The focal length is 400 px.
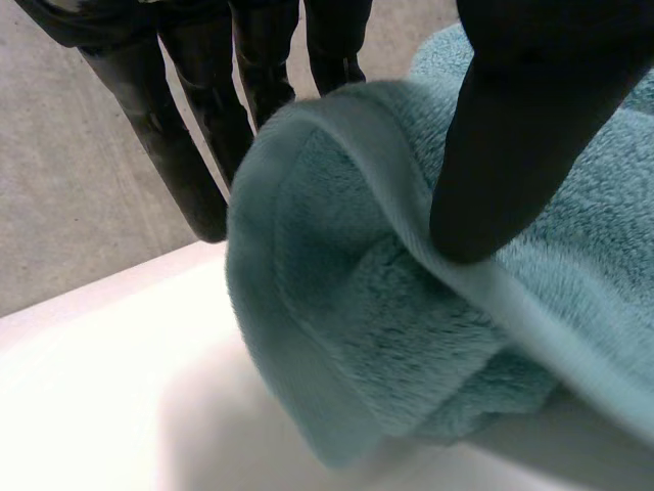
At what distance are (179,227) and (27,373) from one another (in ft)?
0.978

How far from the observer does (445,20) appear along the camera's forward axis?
80.1 cm

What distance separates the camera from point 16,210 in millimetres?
501

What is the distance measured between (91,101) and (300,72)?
1.046 feet

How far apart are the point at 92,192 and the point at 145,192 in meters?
0.067

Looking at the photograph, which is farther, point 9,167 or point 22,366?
point 9,167

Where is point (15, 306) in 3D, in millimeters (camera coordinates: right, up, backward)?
(-404, -74, -514)

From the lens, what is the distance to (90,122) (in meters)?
0.528

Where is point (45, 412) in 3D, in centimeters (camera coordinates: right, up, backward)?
(-20.0, -11.6, -28.1)

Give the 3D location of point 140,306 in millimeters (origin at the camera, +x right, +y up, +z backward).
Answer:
(-199, -61, -425)

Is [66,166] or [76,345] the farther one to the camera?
[66,166]

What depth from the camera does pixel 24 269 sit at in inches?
20.23

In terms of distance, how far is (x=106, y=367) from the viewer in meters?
0.321

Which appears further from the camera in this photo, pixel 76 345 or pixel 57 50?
pixel 57 50

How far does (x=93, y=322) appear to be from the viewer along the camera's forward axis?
412 millimetres

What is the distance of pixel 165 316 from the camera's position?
38.6cm

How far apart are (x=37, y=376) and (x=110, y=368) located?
72mm

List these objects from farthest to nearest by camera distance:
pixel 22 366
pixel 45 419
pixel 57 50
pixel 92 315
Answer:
1. pixel 57 50
2. pixel 92 315
3. pixel 22 366
4. pixel 45 419

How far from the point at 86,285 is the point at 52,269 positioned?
1.79 inches

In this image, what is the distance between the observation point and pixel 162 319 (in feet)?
1.246

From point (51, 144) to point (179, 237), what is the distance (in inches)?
7.84

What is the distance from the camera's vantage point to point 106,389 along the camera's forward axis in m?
0.293

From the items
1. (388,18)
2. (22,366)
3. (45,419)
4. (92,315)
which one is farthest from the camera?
(388,18)
